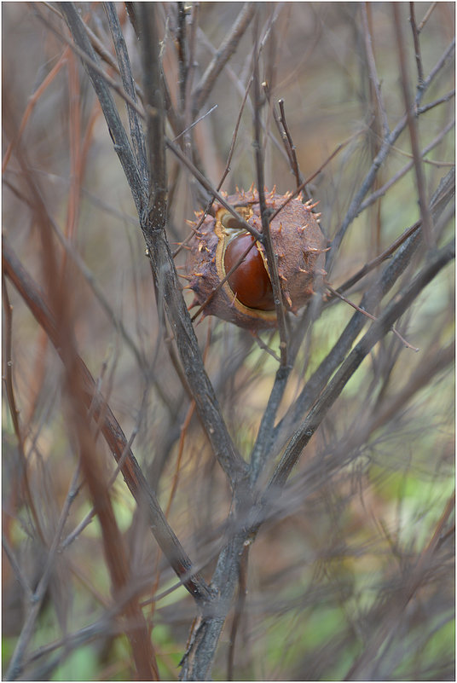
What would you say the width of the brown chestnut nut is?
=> 2.2 inches or so.
